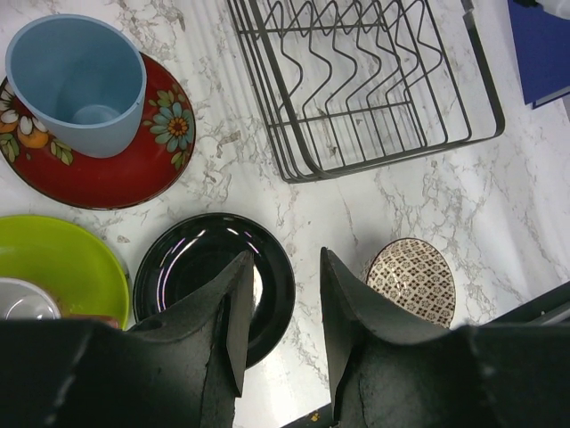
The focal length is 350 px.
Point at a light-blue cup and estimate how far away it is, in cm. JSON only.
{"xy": [76, 71], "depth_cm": 27.1}
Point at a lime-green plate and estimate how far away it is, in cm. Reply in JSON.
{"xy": [48, 251], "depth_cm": 28.8}
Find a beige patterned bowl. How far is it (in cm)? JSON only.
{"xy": [408, 272], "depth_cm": 39.5}
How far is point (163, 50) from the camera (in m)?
0.360
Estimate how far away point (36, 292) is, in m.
0.213
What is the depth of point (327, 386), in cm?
37.0
